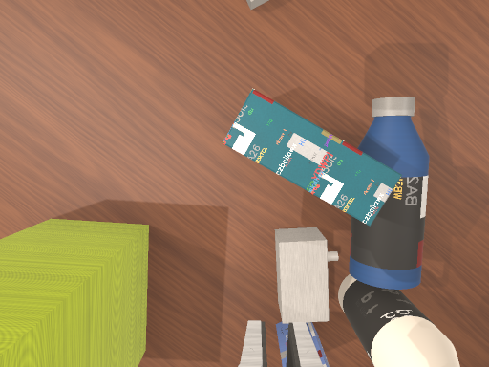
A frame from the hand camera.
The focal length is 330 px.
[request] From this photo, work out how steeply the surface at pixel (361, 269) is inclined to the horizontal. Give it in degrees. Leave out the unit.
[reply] 60
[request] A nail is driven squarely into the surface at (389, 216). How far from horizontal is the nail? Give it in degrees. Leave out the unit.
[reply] 70
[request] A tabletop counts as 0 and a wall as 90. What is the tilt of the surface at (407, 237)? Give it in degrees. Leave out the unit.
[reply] 9
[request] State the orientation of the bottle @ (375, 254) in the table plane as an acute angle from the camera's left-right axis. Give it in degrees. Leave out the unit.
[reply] 90
